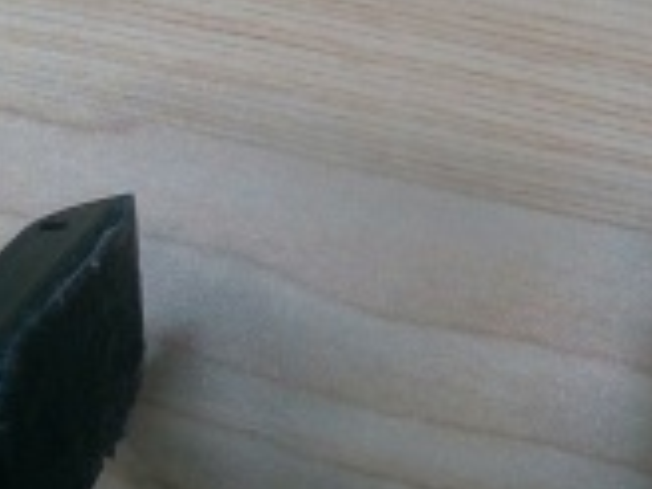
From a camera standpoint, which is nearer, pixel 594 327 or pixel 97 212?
pixel 97 212

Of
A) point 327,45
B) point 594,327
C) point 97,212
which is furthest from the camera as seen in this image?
point 327,45

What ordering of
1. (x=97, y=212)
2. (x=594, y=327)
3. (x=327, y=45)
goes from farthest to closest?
(x=327, y=45), (x=594, y=327), (x=97, y=212)

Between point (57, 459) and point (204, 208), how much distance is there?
0.05m

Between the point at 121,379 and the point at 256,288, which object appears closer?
the point at 121,379

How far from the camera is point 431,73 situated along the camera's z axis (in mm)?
127

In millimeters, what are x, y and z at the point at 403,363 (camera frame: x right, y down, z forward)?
(10, 15, 108)

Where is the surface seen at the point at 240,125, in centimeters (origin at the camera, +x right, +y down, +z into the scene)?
(-1.2, -1.7, 12.4)

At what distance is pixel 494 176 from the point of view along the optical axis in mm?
119

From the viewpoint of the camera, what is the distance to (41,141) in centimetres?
12.4

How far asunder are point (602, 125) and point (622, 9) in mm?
22

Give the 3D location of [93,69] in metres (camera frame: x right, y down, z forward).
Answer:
(-0.035, -0.026, 0.129)

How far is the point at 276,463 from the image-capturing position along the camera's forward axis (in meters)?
0.10

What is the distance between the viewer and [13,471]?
66mm

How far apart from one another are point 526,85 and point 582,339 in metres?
0.04

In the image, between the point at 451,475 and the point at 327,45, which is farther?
the point at 327,45

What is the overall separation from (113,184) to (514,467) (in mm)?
65

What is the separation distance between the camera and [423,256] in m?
0.12

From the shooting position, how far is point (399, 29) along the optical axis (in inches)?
5.17

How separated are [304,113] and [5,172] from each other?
0.140ft

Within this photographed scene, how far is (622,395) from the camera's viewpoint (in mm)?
106

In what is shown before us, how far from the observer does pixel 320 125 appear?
0.12m

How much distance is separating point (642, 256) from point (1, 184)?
0.288ft
